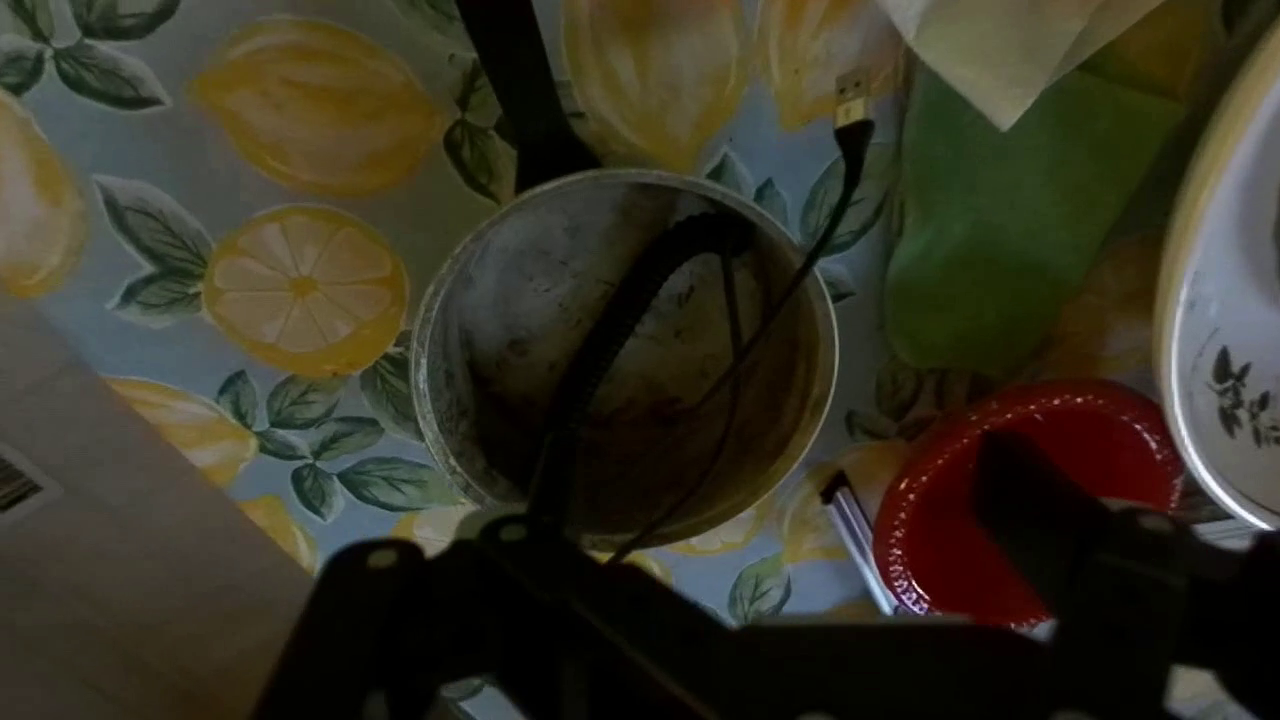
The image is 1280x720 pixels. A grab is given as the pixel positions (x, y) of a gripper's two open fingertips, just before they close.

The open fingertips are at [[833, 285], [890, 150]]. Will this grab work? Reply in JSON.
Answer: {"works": false, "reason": "finger_hits_object"}

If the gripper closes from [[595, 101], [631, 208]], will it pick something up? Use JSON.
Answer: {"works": true}

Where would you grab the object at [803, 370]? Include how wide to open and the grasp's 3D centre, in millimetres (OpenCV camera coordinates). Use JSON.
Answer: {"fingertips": [[729, 307], [841, 284]], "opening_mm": 45, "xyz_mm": [56, -28, 293]}

